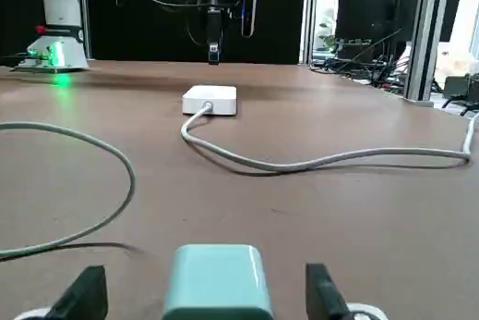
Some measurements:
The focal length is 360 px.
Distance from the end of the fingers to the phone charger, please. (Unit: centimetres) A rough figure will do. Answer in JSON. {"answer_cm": 2}
